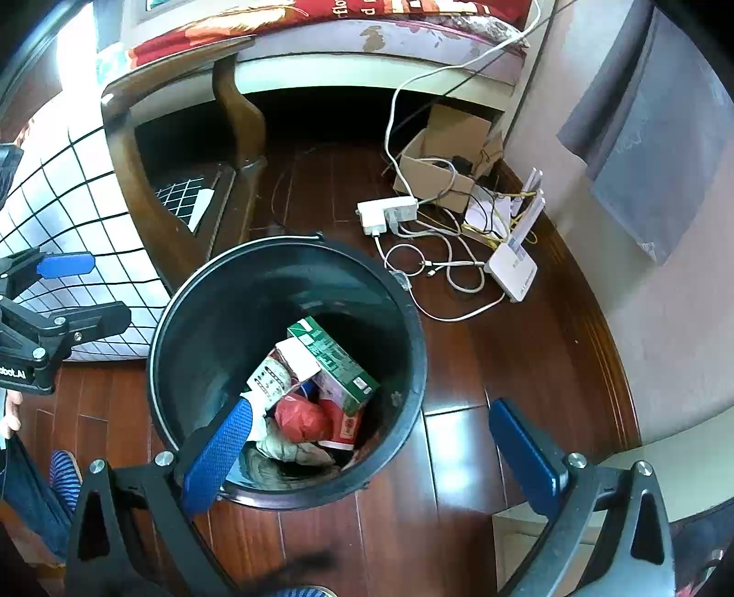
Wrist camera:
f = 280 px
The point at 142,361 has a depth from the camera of 0.409 metres.
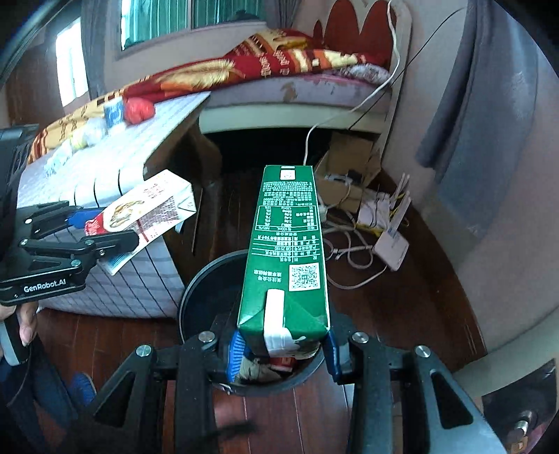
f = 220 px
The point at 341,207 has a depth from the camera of 0.790 metres.
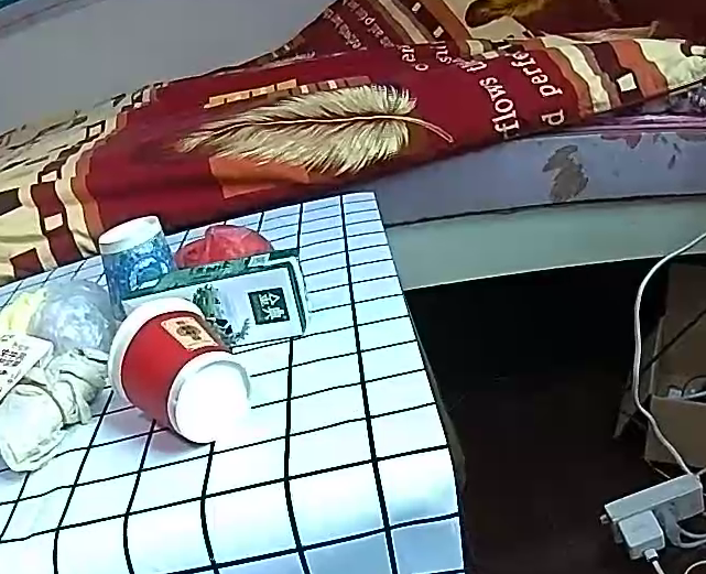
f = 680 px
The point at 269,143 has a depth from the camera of 0.835 metres.
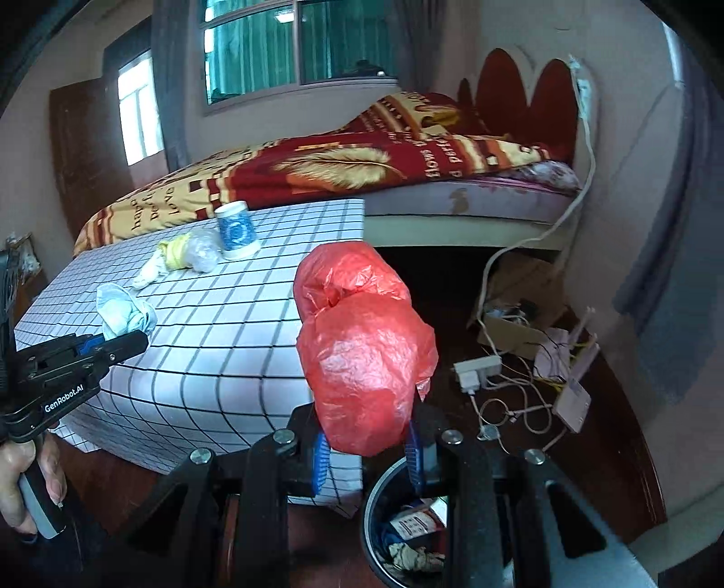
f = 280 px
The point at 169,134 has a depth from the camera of 1.456 metres.
